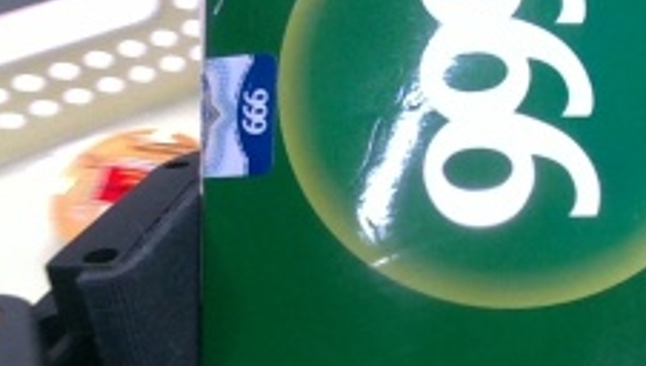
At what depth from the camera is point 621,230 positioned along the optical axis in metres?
0.06

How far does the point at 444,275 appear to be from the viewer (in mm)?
63

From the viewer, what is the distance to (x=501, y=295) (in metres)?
0.06

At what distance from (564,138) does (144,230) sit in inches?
1.77

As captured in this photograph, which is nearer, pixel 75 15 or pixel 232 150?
pixel 232 150

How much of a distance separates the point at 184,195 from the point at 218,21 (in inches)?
0.77

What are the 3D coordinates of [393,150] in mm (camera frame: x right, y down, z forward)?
(8, -3, 67)

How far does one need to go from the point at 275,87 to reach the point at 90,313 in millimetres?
30

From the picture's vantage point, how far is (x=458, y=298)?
6.3 centimetres

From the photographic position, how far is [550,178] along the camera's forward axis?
0.06 meters

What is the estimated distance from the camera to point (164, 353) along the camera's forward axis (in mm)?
63

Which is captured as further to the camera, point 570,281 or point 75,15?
point 75,15

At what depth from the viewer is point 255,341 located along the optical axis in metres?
0.07

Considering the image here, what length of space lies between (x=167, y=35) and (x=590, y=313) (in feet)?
0.92

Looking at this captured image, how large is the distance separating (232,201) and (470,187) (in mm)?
26

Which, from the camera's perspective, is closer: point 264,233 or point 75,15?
point 264,233

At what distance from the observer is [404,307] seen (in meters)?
0.06

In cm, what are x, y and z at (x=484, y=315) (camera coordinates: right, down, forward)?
(1.7, 1.4, 6.2)

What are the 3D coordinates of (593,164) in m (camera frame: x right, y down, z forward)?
(0.029, -0.002, 0.064)

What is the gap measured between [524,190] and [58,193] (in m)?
0.25

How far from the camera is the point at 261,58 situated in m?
0.07
